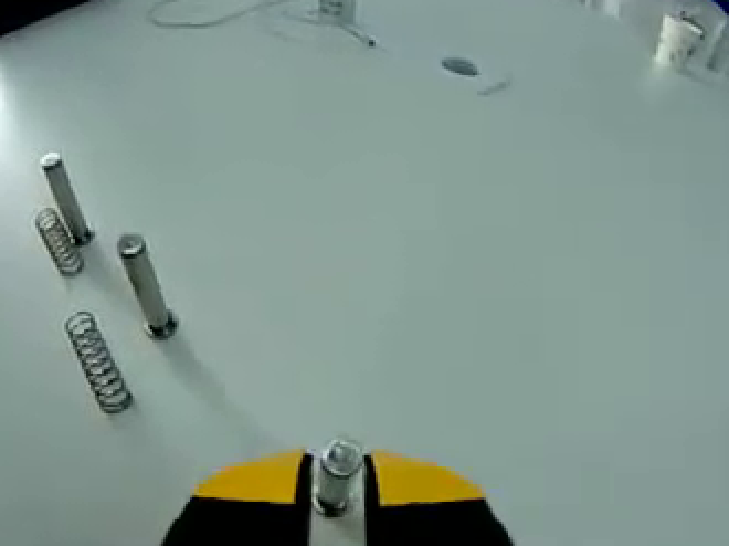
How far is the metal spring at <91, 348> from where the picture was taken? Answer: 7.6 in.
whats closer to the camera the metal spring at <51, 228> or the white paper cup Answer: The metal spring.
